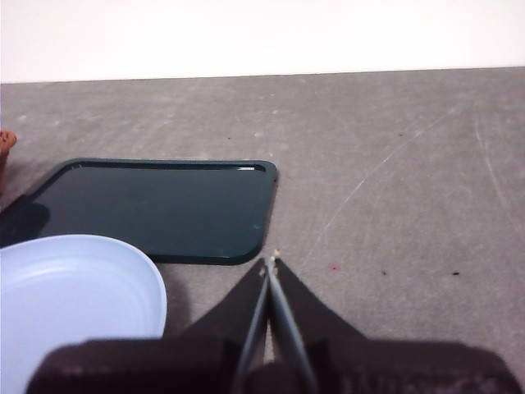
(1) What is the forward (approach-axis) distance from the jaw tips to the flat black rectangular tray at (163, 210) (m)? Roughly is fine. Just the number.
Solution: 0.23
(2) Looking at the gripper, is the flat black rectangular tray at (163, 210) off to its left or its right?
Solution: left
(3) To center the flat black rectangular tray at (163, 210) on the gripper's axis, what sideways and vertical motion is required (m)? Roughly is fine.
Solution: 0.10 left, 0.07 down
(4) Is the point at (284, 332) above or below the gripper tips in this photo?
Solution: below
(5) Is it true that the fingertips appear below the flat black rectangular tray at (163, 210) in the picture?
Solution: yes
